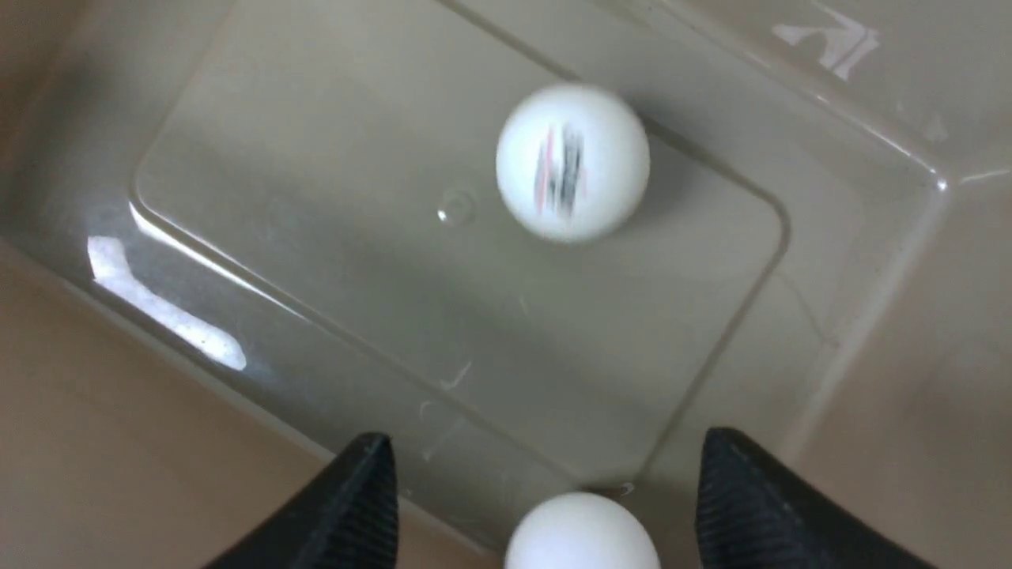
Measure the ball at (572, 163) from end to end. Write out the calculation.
Real size ≈ 3.8 cm
Opposite edges: (572, 84), (572, 242)
Apparent size = 242 - 84 = 158 px
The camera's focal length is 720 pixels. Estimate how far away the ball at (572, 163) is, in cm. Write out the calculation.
Distance = focal length · real size / apparent size = 720 · 3.8 / 158 = 17.3 cm
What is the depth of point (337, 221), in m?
0.211
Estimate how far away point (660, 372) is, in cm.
21.0
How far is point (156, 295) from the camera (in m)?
0.212
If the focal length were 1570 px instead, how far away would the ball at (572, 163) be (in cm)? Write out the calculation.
Distance = focal length · real size / apparent size = 1570 · 3.8 / 158 = 37.8 cm
